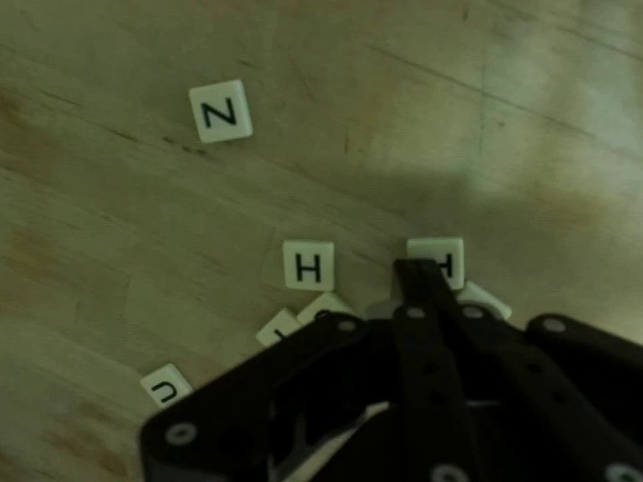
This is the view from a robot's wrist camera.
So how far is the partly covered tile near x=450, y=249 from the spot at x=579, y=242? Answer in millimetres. 41 mm.
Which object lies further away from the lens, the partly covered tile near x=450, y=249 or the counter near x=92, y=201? The counter.
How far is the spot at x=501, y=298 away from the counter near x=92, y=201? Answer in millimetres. 161 mm.
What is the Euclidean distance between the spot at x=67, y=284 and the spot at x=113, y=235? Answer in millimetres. 37 mm.
